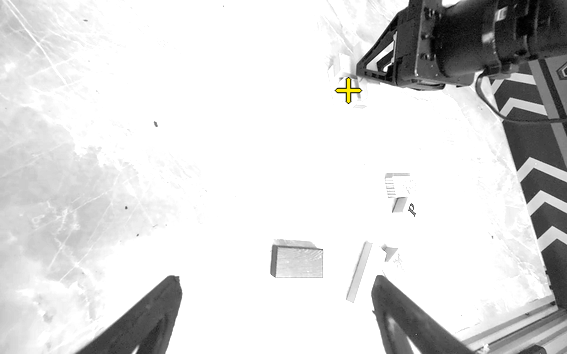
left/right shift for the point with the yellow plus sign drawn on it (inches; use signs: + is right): 4.1
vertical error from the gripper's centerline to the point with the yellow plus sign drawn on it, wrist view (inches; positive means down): -2.3
